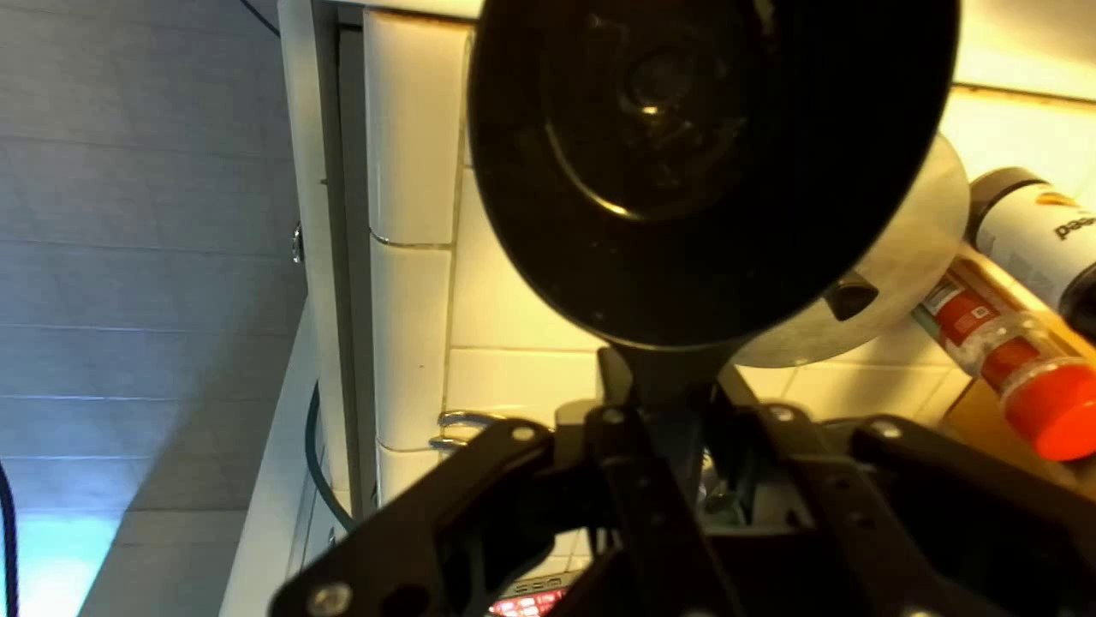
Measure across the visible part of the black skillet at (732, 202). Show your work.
Real size ≈ 8.5 cm
Edges: (484, 202), (900, 202)
Size in the image = 900 - 484 = 416 px
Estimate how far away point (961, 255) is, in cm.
35.4
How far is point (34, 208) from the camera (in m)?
1.212
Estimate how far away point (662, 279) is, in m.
0.156
